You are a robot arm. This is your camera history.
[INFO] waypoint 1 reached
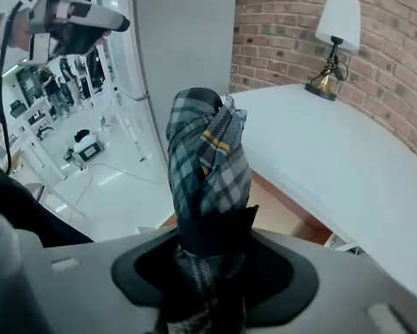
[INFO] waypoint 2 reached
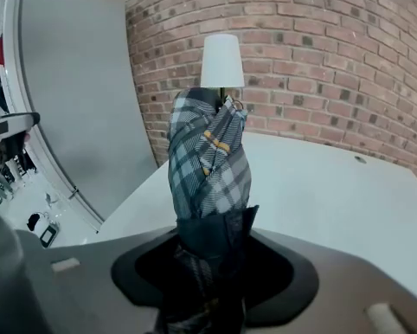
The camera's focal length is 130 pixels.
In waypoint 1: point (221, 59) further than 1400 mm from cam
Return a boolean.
False
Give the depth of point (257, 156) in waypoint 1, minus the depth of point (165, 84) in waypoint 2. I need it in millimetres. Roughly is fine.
-456 mm
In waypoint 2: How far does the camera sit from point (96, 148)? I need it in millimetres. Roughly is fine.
484 mm
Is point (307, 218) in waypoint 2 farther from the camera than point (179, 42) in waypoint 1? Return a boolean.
False
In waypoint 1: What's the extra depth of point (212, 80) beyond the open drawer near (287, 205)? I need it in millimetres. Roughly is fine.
309 mm
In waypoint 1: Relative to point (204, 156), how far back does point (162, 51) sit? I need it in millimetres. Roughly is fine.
284 mm
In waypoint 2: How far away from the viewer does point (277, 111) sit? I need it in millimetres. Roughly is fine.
478 mm
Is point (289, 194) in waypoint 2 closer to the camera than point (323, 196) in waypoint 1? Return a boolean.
False
